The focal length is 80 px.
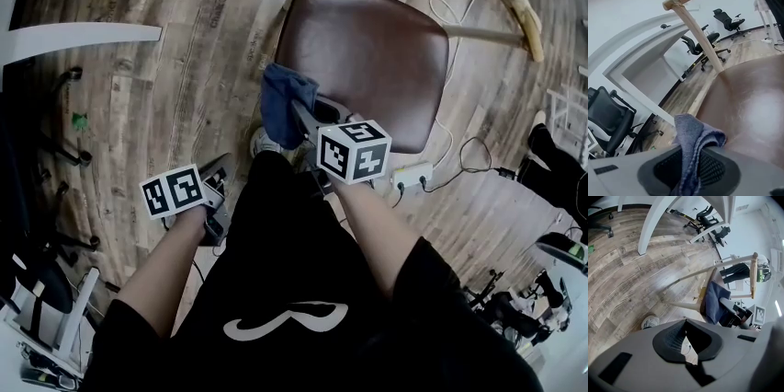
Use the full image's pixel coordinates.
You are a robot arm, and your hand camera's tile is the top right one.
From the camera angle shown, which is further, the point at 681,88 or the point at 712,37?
the point at 681,88

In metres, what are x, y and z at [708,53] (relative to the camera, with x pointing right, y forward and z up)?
(0.063, 0.209, 0.130)

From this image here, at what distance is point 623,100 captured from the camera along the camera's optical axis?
32.18 inches

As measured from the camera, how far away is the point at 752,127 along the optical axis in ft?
0.276

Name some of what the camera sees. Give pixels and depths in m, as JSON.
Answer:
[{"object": "cloth", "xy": [694, 140], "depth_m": 0.082}]

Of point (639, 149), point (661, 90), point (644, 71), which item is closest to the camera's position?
point (639, 149)

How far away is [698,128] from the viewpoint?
0.089 meters

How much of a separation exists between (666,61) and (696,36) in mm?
1547

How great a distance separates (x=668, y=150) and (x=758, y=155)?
0.350 ft

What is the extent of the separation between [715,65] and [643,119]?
4.784ft

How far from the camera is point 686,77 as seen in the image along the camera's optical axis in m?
1.829

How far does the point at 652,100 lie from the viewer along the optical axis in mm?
1428

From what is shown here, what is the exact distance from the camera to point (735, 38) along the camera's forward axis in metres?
1.867

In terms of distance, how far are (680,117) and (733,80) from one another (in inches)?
6.11

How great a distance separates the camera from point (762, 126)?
0.075 m

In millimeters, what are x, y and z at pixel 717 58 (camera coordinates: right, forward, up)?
(95, 223, 122)

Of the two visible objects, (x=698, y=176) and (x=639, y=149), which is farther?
(x=639, y=149)

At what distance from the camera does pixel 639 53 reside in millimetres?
437
